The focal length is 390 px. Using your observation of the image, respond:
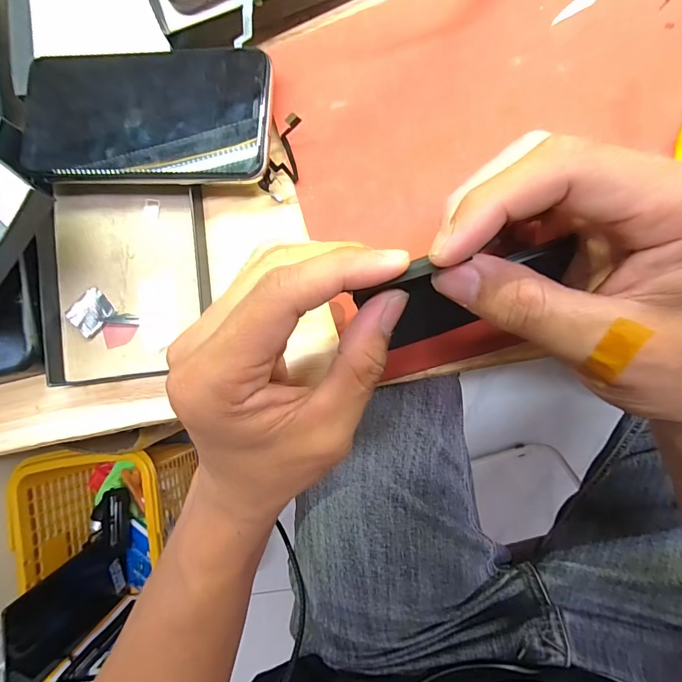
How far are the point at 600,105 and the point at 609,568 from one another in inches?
14.64

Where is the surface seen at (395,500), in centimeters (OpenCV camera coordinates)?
(4.0, 11.7, 28.6)

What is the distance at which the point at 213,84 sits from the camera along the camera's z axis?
0.202 metres

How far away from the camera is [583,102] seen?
194mm

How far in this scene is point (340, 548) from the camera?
11.76 inches

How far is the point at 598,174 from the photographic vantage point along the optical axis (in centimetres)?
10.9

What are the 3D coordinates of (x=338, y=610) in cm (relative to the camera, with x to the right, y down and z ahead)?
(-0.2, 21.5, 31.1)

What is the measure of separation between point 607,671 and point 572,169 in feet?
1.214

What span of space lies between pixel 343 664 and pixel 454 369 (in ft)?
0.920

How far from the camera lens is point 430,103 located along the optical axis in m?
0.206

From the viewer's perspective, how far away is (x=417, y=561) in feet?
0.992

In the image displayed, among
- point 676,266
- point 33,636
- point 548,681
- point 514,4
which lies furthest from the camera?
point 33,636

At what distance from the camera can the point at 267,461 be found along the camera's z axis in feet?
0.478

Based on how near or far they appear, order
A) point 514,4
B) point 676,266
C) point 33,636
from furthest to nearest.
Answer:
point 33,636, point 514,4, point 676,266

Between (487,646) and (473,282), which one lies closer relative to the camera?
(473,282)

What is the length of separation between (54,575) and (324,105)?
0.816 metres

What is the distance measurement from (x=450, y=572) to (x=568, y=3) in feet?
1.256

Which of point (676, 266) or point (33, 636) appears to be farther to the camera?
point (33, 636)

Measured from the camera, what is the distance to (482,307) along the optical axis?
0.140 metres

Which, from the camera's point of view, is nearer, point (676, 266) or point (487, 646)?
point (676, 266)

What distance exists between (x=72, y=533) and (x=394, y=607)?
0.673m

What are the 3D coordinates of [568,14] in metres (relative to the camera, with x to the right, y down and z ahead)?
(0.114, -0.164, 0.196)

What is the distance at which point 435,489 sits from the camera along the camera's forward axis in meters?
0.302
